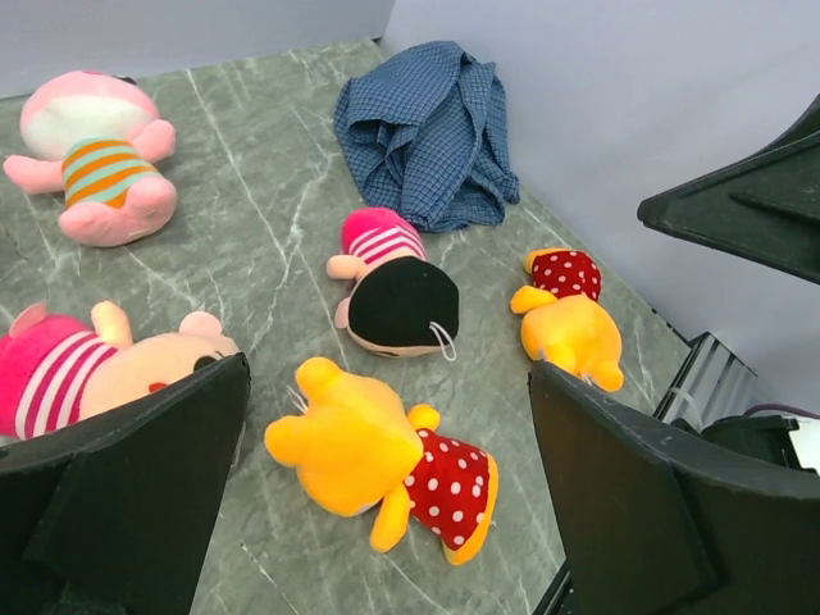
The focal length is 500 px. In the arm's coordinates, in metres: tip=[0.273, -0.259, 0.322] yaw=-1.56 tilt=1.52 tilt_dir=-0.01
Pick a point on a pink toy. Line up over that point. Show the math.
Pink toy: pixel (95, 133)
Going straight down, the gripper lands at: (257, 554)
Offset right in the picture: about -0.210 m
Offset up in the picture: about 0.309 m
Picture right, in the arm's axes = (cos(yaw), sin(yaw)) = (cos(-1.56), sin(-1.56)) = (0.011, -1.000)
Picture up, in the arm's axes = (-sin(yaw), cos(yaw)) = (1.000, 0.011)
Move = offset right * picture right + offset up * picture up = -0.210 * (0.011, -1.000) + 0.309 * (1.000, 0.011) = (0.307, 0.213) m
Goal = tip + move = (0.273, -0.259) + (0.307, 0.213) = (0.580, -0.046) m
Length of the move = sqrt(0.307^2 + 0.213^2) = 0.374 m
Lined up already (within 0.02 m)? 0.374 >= 0.02, so no
